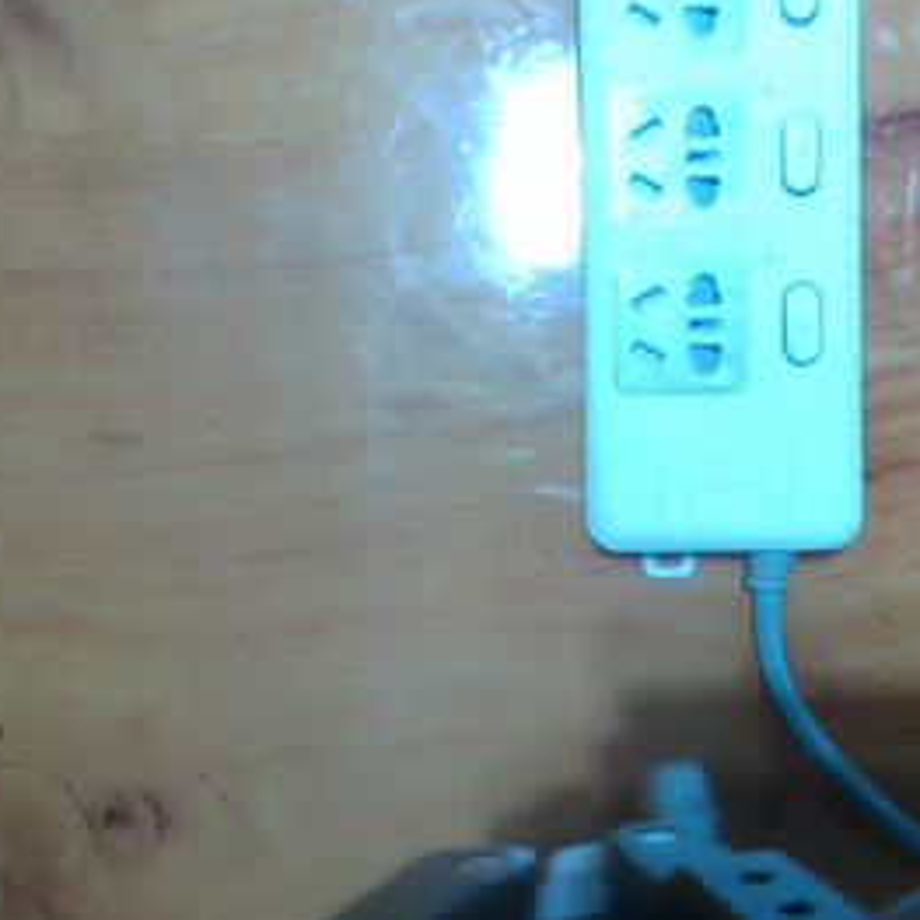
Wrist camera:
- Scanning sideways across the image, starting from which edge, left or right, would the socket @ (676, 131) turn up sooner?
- Right.
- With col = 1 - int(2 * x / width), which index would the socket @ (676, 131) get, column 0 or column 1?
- Column 0.
